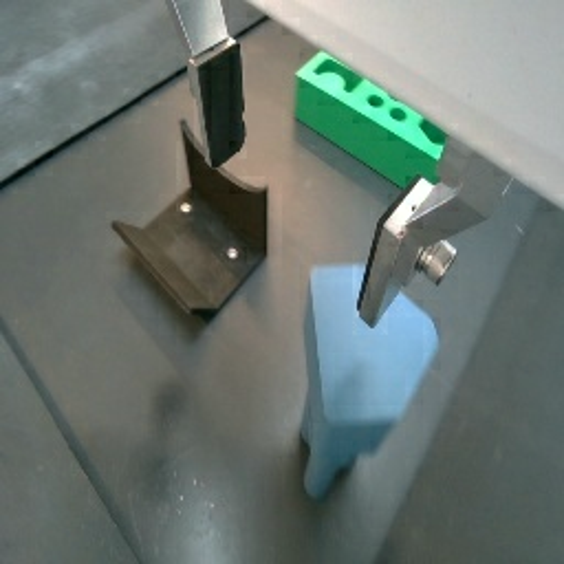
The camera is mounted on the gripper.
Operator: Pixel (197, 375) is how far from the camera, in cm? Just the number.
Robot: 31.4
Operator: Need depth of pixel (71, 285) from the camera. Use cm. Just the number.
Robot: 35.4
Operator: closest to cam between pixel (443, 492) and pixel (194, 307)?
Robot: pixel (443, 492)
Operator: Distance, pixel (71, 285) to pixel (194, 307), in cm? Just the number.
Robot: 14.7
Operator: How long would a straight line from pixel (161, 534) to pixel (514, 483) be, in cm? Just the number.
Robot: 24.9
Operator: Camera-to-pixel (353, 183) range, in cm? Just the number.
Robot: 43.4
